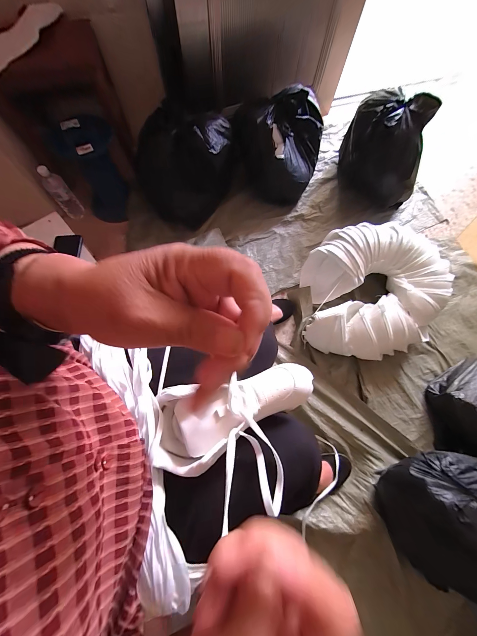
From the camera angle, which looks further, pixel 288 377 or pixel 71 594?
pixel 288 377

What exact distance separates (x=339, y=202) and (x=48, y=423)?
1248mm

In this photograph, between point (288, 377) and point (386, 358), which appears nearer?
point (288, 377)

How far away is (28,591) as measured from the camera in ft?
0.443

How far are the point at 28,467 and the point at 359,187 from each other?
4.266 feet

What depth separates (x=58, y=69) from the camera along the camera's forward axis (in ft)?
2.303

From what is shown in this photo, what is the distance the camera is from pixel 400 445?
0.742 meters

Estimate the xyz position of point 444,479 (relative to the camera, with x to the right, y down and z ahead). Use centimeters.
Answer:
(46.8, 36.5, 53.5)

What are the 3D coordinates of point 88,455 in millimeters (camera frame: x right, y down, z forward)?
(-131, 121, 207)

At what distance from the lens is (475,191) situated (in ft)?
3.777

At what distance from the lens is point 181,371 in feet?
1.177

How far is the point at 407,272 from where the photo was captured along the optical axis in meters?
0.816

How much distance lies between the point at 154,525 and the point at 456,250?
140.1cm

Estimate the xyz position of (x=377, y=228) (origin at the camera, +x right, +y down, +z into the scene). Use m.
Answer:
(0.508, -0.329, 0.862)

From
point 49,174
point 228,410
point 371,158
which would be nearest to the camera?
point 228,410

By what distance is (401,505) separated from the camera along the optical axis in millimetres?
620

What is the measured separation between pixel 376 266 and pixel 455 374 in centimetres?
44.8

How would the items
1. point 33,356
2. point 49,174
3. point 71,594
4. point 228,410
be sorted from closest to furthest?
point 71,594
point 33,356
point 228,410
point 49,174

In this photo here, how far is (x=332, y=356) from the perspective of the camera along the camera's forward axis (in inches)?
32.72

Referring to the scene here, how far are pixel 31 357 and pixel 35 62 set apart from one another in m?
1.024

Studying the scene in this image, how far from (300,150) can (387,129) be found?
0.313m

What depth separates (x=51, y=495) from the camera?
16.4 cm

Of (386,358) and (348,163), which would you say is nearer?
(386,358)
